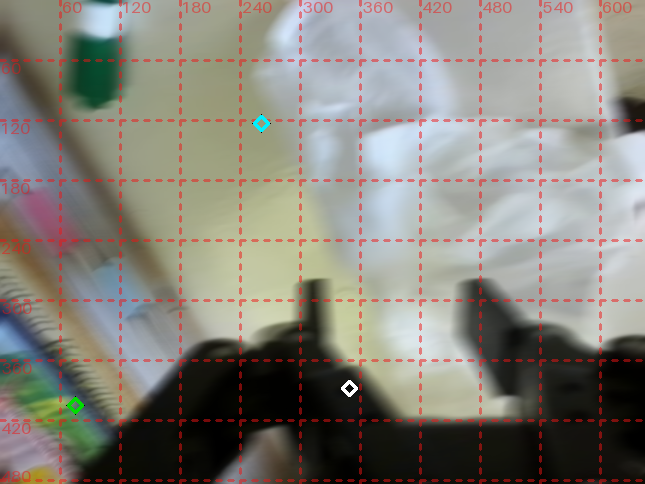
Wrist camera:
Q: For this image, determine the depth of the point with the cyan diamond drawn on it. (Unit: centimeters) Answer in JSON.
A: {"answer_cm": 19.2}
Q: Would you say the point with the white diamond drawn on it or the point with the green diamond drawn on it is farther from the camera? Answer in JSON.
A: {"answer": "point with the green diamond drawn on it"}
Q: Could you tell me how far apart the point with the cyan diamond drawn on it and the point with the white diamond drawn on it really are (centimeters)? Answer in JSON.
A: {"answer_cm": 12.4}
